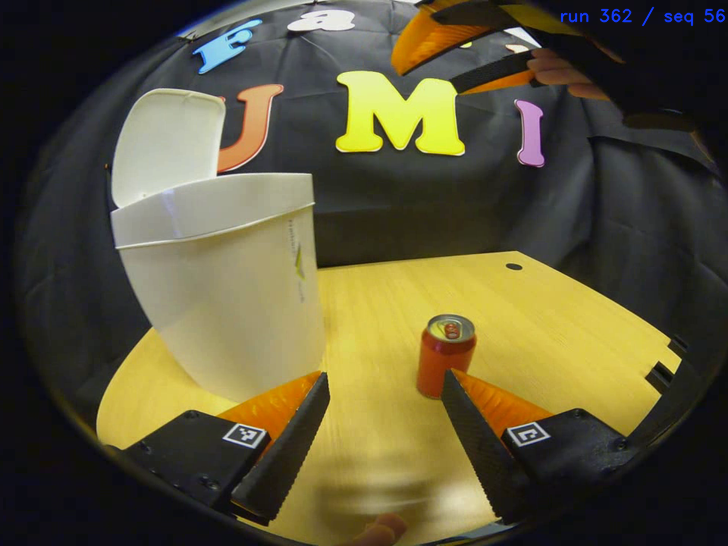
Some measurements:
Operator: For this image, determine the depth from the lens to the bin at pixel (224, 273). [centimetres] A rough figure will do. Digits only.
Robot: 16
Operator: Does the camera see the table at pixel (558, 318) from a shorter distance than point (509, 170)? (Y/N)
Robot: Y
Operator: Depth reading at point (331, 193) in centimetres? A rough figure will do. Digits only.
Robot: 54
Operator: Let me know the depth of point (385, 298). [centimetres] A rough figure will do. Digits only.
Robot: 50
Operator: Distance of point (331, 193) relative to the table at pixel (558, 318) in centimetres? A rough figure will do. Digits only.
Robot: 60
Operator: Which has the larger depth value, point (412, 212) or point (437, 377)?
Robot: point (412, 212)
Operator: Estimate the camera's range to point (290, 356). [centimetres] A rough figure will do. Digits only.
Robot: 24
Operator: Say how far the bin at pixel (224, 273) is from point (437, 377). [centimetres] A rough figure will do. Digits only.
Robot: 23
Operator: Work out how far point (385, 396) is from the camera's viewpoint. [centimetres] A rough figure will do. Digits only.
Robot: 26
